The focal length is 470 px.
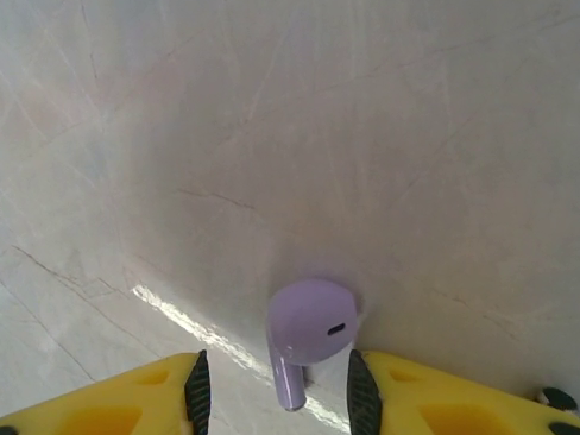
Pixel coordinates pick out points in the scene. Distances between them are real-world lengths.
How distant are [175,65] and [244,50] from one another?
0.047 feet

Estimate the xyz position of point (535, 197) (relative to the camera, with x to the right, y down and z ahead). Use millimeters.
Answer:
(36, -3, 70)

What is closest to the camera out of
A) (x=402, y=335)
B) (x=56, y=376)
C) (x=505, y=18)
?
(x=505, y=18)

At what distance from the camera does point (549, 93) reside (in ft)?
0.212

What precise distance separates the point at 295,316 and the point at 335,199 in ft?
0.076

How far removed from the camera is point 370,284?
0.282 ft

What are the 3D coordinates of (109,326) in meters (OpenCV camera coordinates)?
(-0.046, 0.027, 0.117)

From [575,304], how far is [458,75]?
0.040 metres

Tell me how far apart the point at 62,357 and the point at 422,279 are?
4.06 inches

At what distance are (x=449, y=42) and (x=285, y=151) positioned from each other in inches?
1.22

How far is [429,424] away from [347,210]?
1.39 inches

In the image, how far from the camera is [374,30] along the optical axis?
6.9cm

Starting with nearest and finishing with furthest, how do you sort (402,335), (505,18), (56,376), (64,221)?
(505,18) < (402,335) < (64,221) < (56,376)

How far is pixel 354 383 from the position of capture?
87mm

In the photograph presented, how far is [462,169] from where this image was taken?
0.072 metres

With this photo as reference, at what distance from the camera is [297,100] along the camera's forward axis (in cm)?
7.7

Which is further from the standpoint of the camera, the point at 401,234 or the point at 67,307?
the point at 67,307

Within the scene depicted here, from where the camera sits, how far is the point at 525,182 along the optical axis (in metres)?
0.070

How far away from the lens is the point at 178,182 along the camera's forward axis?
0.092 metres

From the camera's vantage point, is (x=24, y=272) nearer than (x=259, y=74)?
No

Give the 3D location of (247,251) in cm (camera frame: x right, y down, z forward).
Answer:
(-0.8, 0.7, 9.3)

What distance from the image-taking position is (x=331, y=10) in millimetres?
70

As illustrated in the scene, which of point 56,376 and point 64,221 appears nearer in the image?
point 64,221
